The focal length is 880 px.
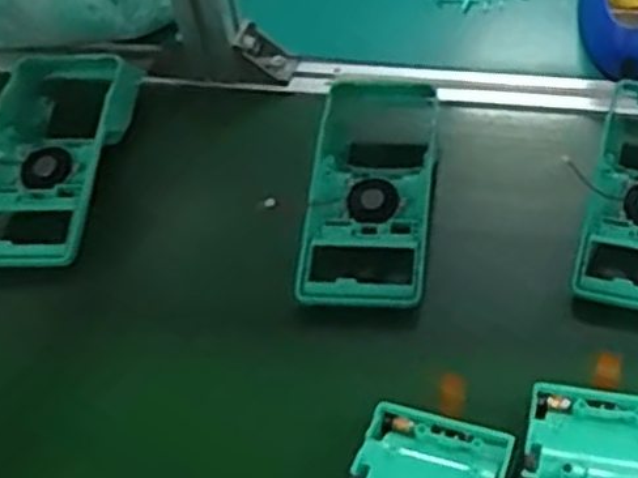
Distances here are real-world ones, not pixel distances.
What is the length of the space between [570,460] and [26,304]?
38.3cm

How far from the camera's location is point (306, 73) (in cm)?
73.7

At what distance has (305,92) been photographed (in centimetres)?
71.8

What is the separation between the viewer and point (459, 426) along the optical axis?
471 mm

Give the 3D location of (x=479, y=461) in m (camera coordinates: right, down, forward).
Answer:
(0.083, 0.112, 0.456)

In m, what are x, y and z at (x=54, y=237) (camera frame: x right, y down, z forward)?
(-0.172, -0.004, 0.636)

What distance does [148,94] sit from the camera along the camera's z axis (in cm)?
71.7

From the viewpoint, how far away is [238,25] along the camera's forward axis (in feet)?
2.334

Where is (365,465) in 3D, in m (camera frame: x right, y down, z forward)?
(0.025, 0.110, 0.453)

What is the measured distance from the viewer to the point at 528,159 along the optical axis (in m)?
0.658

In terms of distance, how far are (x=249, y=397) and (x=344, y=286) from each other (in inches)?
3.40

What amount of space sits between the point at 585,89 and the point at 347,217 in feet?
0.845

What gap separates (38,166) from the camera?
2.183ft

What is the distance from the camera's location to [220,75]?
72.3 centimetres

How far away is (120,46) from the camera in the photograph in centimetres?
75.6
